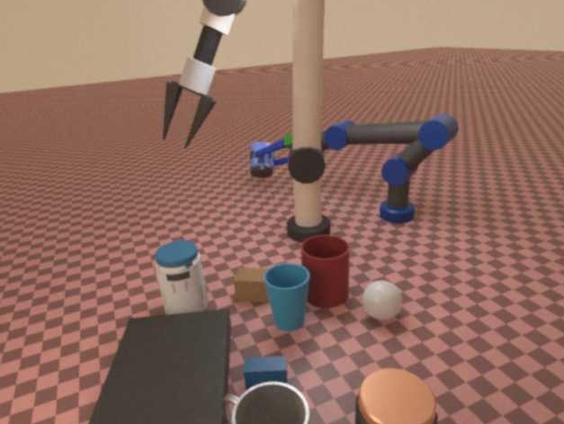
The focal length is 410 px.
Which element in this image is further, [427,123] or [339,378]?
[427,123]

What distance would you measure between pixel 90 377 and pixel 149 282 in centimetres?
25.3

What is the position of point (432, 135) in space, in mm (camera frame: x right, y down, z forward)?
(329, -168, 894)

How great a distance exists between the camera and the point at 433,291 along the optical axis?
2.538ft

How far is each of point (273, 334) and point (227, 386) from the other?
0.14 metres

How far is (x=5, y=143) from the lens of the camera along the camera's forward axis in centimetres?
206.9

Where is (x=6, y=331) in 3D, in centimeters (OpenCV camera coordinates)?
(-50.1, 21.8, 73.9)

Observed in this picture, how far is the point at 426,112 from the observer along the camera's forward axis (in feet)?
6.99

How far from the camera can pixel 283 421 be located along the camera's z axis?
503 millimetres

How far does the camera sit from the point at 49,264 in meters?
0.95

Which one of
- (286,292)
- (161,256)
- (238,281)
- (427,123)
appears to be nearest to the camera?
(286,292)

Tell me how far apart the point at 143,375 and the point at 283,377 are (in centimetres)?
19.9

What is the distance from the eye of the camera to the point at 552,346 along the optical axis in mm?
632

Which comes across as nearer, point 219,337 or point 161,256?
point 219,337

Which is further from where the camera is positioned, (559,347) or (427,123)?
(427,123)

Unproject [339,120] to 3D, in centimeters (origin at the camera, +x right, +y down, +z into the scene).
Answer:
(29.6, -47.3, 210.0)

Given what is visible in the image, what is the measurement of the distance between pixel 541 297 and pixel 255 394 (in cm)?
56.8

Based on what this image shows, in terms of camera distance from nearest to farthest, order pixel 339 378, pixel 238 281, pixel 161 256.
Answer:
pixel 339 378
pixel 161 256
pixel 238 281

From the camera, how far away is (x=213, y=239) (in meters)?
1.01

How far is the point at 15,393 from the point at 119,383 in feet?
0.59

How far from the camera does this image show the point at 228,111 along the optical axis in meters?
2.49

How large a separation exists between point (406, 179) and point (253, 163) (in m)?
0.47

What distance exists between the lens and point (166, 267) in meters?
0.69
